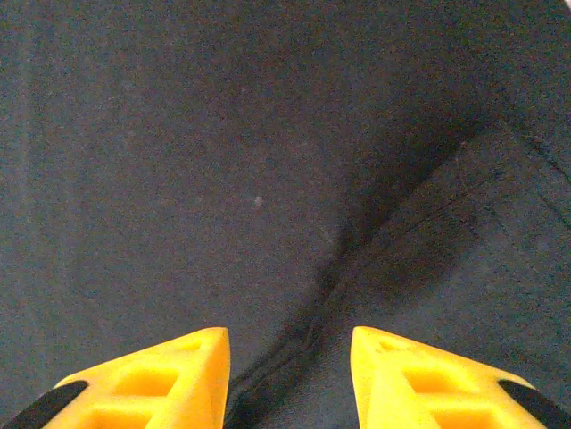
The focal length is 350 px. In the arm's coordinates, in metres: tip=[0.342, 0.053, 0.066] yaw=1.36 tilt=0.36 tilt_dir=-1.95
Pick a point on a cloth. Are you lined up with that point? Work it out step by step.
Cloth: at (224, 179)
Where the gripper would land: (334, 255)
Gap right in the image ≈ -0.046 m
Gap up in the image ≈ 0.027 m
Image right, in the arm's axes = (cos(yaw), sin(yaw)) = (cos(1.36), sin(1.36)) = (0.209, 0.978)
Image up, in the arm's axes = (-sin(yaw), cos(yaw)) = (-0.978, 0.209)
Move = gap right × image right + gap up × image up = -0.046 × (0.209, 0.978) + 0.027 × (-0.978, 0.209) = (-0.036, -0.039) m
Goal = tip + move = (0.342, 0.053) + (-0.036, -0.039) = (0.306, 0.014) m
Distance to move = √((-0.036)² + (-0.039)²) = 0.053 m
Lined up (within 0.02 m)? 0.053 ≥ 0.02, so no
